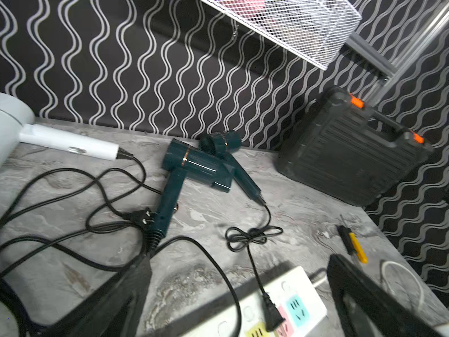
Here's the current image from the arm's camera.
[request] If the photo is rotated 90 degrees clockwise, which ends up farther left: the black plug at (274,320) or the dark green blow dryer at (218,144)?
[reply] the black plug
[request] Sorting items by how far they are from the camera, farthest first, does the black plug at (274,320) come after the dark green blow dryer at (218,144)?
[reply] yes
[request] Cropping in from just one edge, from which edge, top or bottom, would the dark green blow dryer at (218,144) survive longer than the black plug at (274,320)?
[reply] bottom
